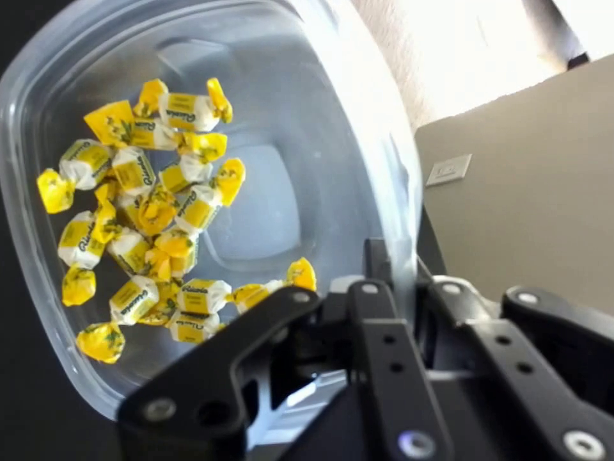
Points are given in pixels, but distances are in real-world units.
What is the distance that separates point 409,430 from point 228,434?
1.33 inches

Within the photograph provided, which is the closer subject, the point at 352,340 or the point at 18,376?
the point at 352,340

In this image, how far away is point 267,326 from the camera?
0.110m

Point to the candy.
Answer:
(147, 205)

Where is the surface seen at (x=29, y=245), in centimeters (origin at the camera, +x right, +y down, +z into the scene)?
(-13.1, 0.7, 22.2)

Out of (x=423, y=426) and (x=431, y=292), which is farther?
(x=431, y=292)

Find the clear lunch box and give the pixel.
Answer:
(302, 102)

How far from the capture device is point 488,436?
0.268 ft

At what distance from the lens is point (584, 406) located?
0.256 feet

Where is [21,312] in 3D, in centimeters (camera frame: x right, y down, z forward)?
(-17.7, 5.1, 29.0)

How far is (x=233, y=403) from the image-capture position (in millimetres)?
89

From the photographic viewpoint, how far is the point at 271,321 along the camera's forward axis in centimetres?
11.1

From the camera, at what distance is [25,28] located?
0.310 m

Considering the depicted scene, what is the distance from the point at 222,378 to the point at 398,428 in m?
0.037

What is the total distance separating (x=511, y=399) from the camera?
3.27 inches

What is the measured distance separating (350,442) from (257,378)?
30 mm

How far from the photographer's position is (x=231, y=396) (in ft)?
0.295

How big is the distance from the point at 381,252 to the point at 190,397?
0.082m

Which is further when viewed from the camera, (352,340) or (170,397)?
(352,340)
